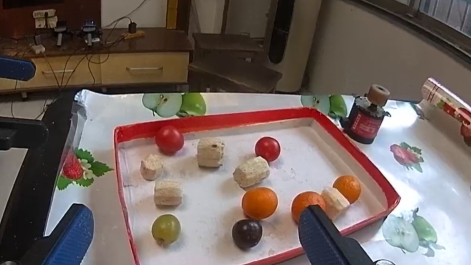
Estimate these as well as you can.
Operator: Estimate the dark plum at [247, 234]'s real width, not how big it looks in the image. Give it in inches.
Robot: About 1.1 inches across.
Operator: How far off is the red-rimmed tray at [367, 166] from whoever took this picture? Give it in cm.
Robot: Looks like 32.6 centimetres.
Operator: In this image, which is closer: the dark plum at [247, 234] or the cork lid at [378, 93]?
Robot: It looks like the dark plum is nearer.
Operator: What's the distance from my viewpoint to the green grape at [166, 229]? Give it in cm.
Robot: About 24.3 centimetres.
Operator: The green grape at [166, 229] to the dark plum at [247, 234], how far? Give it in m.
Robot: It's about 0.071 metres.
